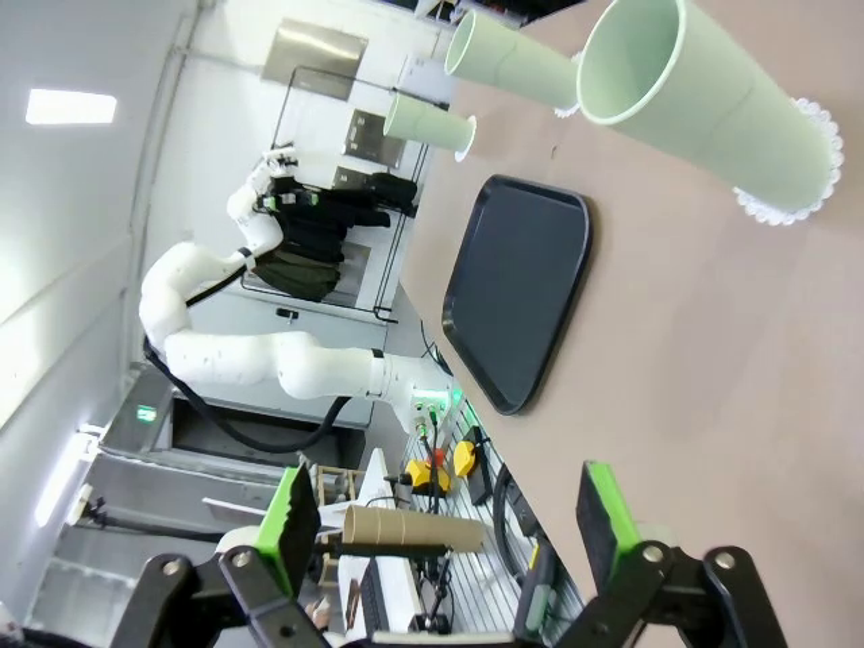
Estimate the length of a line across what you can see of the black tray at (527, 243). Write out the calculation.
True size: about 26.5 cm
Opposite edges: (482, 387), (546, 186)
Apparent size = sqrt((546 - 482)^2 + (387 - 186)^2) = 211 px
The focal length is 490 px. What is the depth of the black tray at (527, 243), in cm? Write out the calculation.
Depth = focal length * true size / apparent size = 490 * 26.5 / 211 = 61.5 cm
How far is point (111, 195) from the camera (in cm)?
290.6
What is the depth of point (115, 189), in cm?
293.7
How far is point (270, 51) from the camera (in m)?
3.53
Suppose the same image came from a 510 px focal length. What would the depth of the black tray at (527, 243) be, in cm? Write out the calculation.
Depth = focal length * true size / apparent size = 510 * 26.5 / 211 = 64.1 cm
